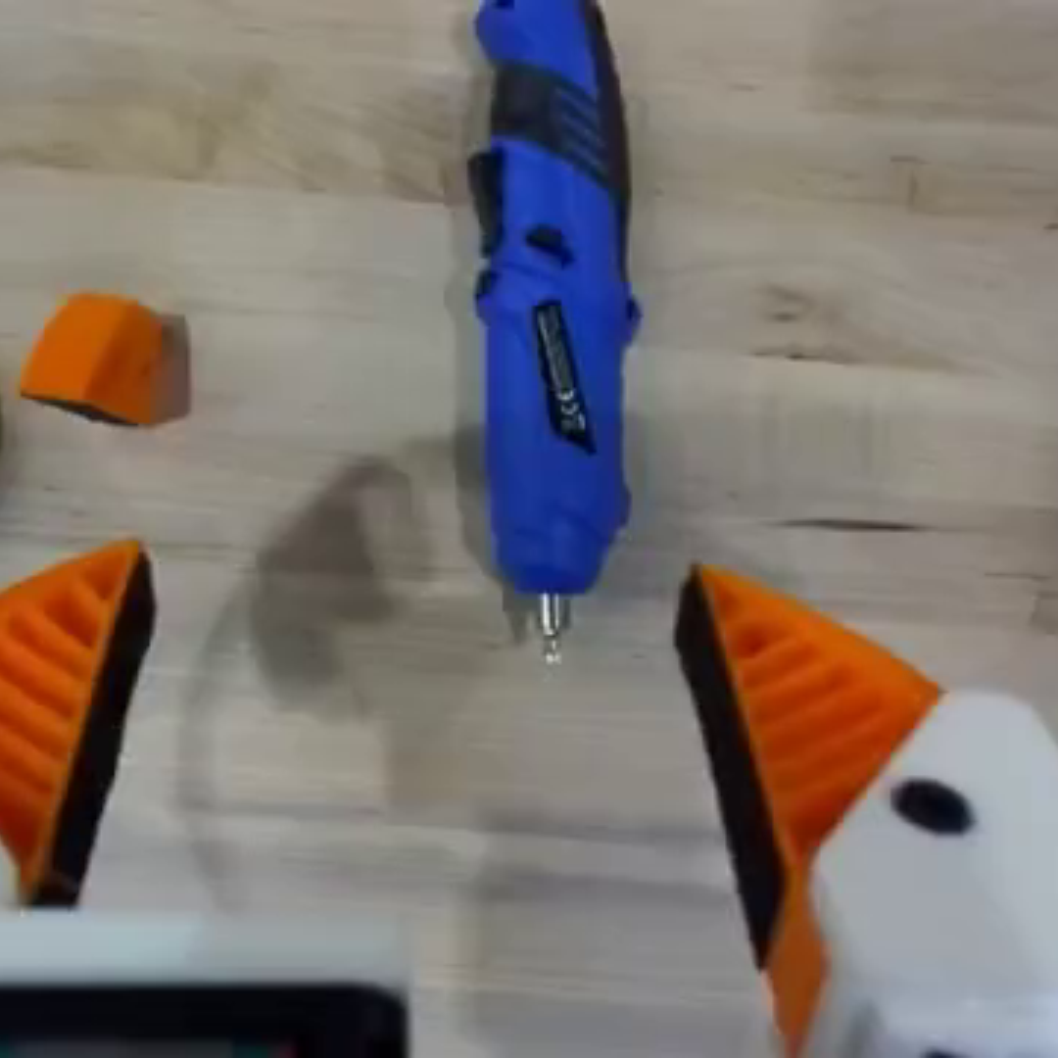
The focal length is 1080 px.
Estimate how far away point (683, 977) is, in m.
0.390
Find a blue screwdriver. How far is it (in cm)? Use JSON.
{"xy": [553, 192], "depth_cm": 35.1}
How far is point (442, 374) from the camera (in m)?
0.389
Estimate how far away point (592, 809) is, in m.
0.389
